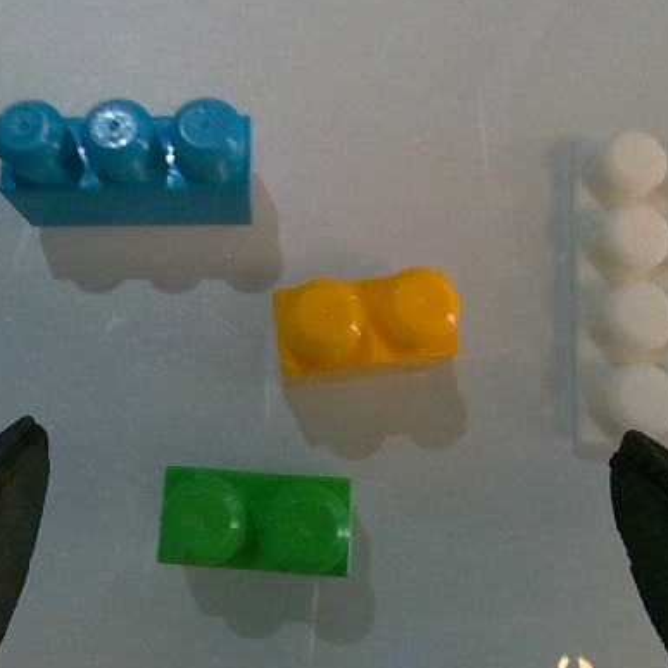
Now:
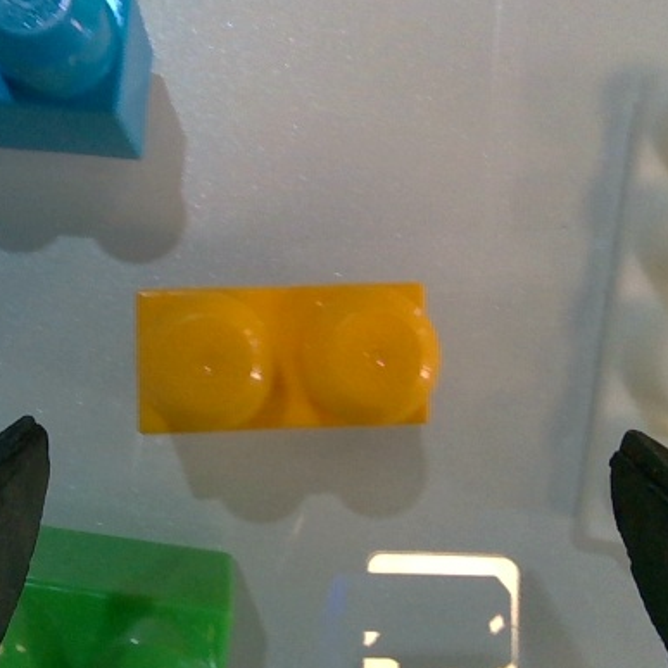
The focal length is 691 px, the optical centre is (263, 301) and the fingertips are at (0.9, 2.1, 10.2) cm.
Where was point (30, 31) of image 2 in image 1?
[206, 145]
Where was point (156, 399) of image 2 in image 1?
[295, 348]
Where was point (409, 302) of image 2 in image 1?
[439, 277]
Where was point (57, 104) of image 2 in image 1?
[214, 188]
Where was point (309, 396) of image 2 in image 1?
[384, 341]
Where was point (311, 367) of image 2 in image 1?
[384, 316]
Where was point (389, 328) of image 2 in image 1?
[427, 288]
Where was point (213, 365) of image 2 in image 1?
[331, 314]
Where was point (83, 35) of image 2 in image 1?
[232, 146]
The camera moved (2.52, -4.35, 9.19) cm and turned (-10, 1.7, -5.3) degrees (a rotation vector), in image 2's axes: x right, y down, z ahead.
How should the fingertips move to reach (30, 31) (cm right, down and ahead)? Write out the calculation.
In image 1: (206, 145)
Lens distortion: small
Corrected for the turn = (206, 145) rotated by (10, -1.7, 5.3) degrees = (203, 5)
Shift in x = 203 - 30 = 173 px
Pixels from centre = 203 - 263 = -60 px
Depth = (focal length * move right - pixels from centre * move ahead) / shift = (691 * 2.52 - (-60) * 9.19) / 173 = (1741.32 - (-551.4)) / 173 = 2292.72 / 173 = 13.3 cm
Right of the camera = (x - centre x) * depth / focal length = (30 - 263) * 13.3 / 691 = -4.5 cm
Down from the camera = (y - centre y) * depth / focal length = (31 - 301) * 13.3 / 691 = -5.2 cm
Offset = (right, down, depth) - fingertips = (-4.5, -5.2, 13.3) - (0.9, 2.1, 10.2) = (-5.4, -7.3, 3.1) cm
Would the fingertips close on that exact spot? no
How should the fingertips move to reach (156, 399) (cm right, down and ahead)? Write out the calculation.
In image 1: (295, 348)
Lens distortion: small
Corrected for the turn = (295, 348) rotated by (10, -1.7, 5.3) degrees = (276, 229)
Shift in y = 229 - 399 = -170 px
Pixels from centre = 229 - 301 = -72 px
Depth = (focal length * move down - pixels from centre * move ahead) / shift = (691 * (-4.35) - (-72) * 9.19) / (-170) = (-3005.85 - (-661.68)) / (-170) = -2344.17 / (-170) = 13.8 cm
Right of the camera = (x - centre x) * depth / focal length = (156 - 263) * 13.8 / 691 = -2.1 cm
Down from the camera = (y - centre y) * depth / focal length = (399 - 301) * 13.8 / 691 = 2.0 cm
Offset = (right, down, depth) - fingertips = (-2.1, 2.0, 13.8) - (0.9, 2.1, 10.2) = (-3.0, -0.1, 3.6) cm
Would the fingertips close on that exact spot? no
